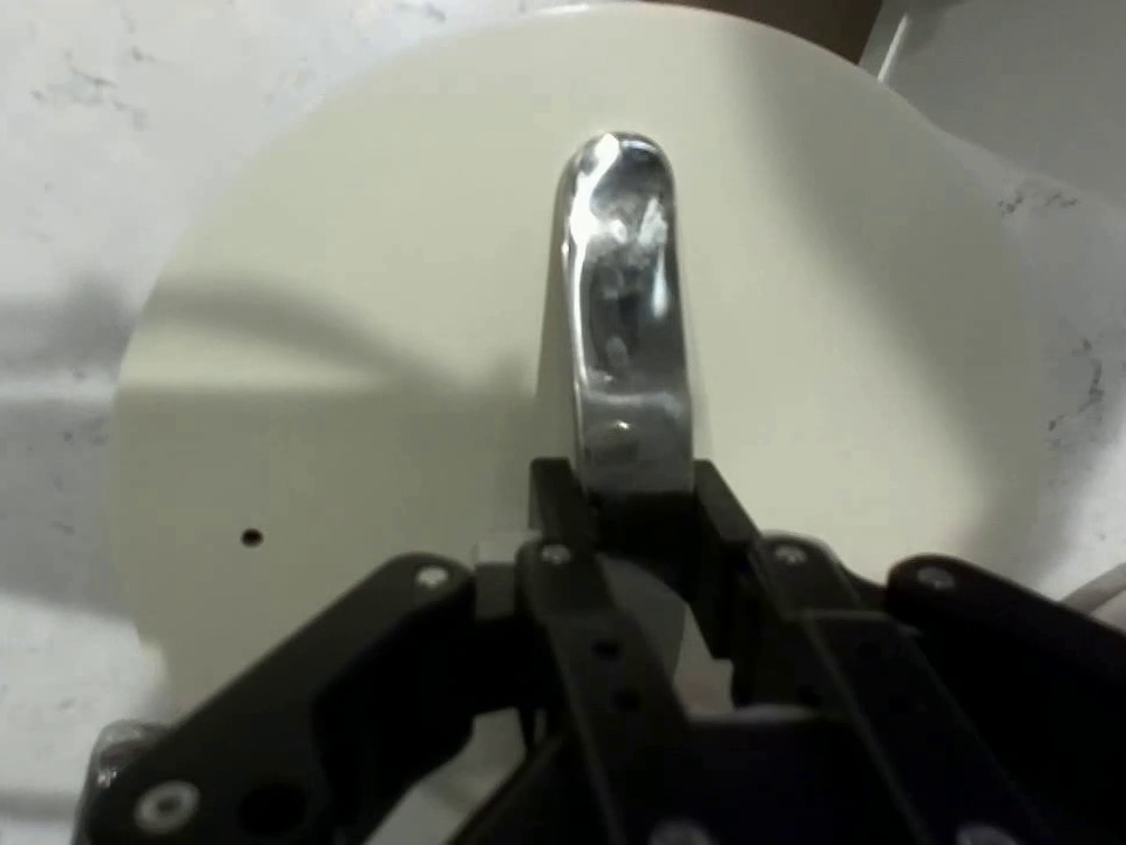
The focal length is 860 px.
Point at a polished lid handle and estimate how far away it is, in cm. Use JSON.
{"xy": [628, 293], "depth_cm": 15.3}
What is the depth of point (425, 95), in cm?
15.0
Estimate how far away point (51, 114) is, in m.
0.18
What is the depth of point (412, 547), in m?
0.18
